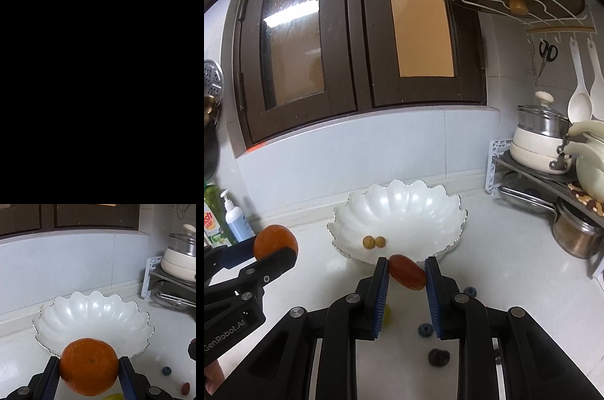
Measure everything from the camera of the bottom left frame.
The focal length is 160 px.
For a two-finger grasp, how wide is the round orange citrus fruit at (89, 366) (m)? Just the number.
0.043
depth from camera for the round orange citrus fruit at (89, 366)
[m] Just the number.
0.103
